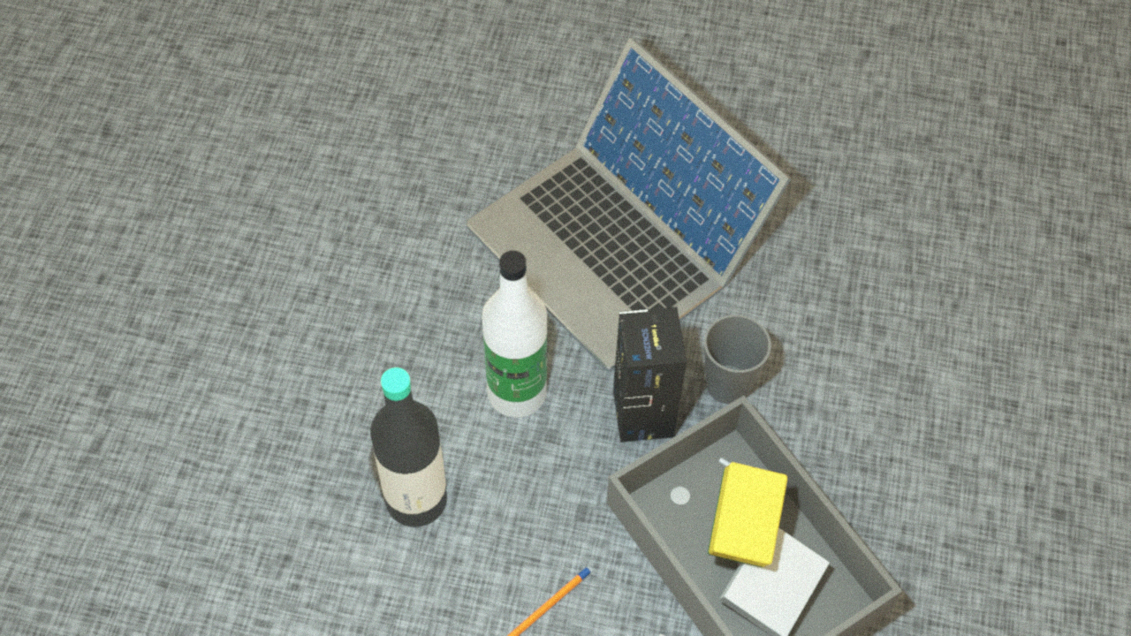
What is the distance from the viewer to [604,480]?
1847mm

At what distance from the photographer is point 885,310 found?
1980mm

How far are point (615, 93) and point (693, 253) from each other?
0.797 ft

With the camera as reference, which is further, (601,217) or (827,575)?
(601,217)

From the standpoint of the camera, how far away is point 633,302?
1967 millimetres

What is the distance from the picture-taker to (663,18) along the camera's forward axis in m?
2.240

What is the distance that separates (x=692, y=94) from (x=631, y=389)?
429 mm

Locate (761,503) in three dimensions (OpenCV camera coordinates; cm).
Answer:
(22.5, 21.3, 171.8)

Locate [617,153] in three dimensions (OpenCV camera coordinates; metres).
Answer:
(0.071, -0.226, 2.051)

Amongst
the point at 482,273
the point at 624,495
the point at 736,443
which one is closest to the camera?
the point at 624,495

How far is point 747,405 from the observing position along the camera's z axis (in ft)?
5.966

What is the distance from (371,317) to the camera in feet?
6.445

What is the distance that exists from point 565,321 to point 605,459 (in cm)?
20.1

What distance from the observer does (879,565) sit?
1.714 m

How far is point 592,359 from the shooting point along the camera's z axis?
76.19 inches

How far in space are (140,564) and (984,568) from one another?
3.316ft

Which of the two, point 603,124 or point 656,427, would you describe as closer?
point 656,427

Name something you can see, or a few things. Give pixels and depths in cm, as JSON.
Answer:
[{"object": "laptop", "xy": [636, 207], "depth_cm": 204.7}, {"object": "bottle", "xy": [515, 342], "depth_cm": 173.1}]
